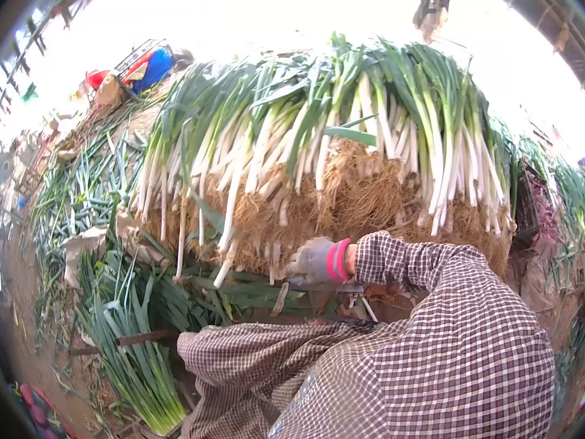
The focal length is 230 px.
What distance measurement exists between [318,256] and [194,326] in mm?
672

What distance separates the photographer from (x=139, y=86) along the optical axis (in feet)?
4.159

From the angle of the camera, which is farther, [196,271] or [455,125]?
[196,271]

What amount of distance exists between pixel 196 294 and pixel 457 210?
0.976m

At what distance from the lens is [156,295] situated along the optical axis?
2.650 feet

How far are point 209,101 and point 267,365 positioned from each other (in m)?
0.846

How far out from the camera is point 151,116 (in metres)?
1.243

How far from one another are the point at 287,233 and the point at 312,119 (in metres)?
0.341

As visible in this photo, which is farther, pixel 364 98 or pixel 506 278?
pixel 506 278

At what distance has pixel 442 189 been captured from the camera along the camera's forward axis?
1.763ft

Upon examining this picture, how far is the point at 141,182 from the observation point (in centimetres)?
68.4

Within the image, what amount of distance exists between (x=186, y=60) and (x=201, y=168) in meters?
1.552

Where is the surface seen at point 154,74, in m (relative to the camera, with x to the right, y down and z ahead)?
(-1.146, -1.172, 1.292)

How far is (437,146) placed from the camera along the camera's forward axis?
1.793ft

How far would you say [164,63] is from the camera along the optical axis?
4.298ft

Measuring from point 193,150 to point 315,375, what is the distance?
749 millimetres

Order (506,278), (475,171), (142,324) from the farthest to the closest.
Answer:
(506,278)
(142,324)
(475,171)

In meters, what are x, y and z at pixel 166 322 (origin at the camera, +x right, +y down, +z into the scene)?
(-0.540, 0.430, 0.770)

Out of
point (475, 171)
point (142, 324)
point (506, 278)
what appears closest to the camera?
point (475, 171)

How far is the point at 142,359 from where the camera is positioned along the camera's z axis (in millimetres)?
524

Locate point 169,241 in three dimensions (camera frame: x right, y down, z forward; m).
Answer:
(-0.446, 0.077, 0.726)

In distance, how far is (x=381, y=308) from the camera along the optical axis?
2.624 feet

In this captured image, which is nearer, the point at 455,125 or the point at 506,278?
the point at 455,125
